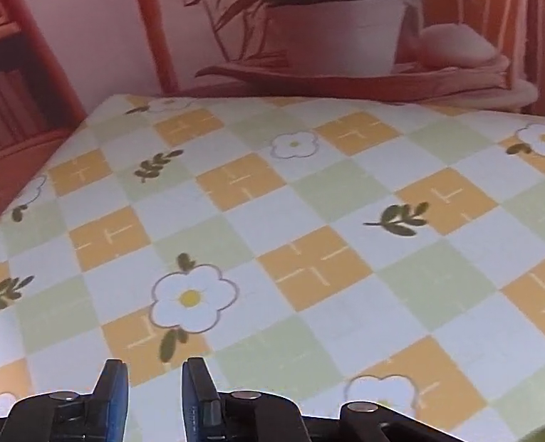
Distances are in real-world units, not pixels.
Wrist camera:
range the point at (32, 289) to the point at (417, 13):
17.4 inches
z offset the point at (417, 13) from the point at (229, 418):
15.8 inches
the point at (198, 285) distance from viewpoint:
13.6 inches
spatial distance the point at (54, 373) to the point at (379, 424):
10.8 inches
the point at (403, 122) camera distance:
17.7 inches
